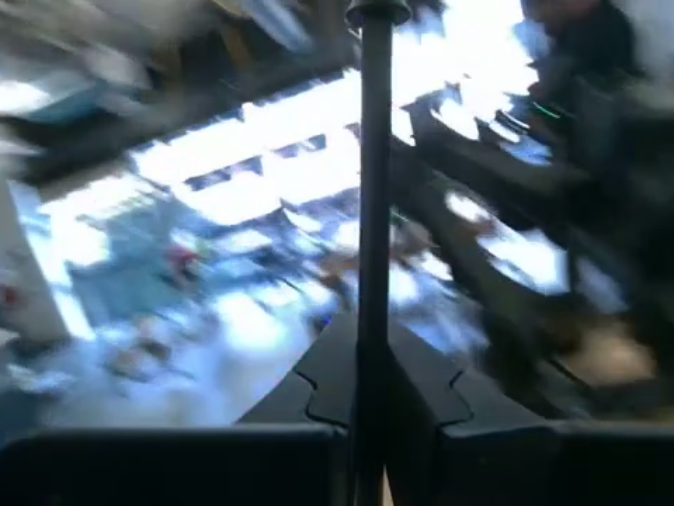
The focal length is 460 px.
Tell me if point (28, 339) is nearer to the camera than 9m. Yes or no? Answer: yes
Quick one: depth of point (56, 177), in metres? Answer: 4.17m
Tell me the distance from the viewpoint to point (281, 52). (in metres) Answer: 3.83m
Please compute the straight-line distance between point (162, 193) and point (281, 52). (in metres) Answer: 1.63m
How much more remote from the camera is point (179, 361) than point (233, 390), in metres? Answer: 0.81m
